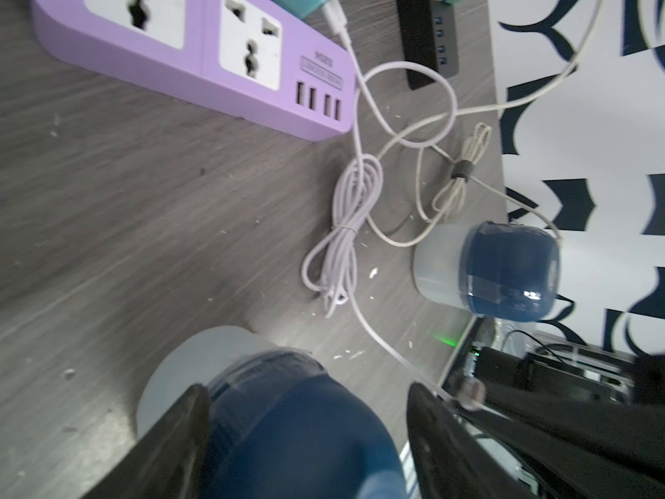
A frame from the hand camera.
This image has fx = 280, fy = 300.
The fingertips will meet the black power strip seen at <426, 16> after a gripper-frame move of 110 millimeters right, 142 millimeters up and 243 millimeters forward.
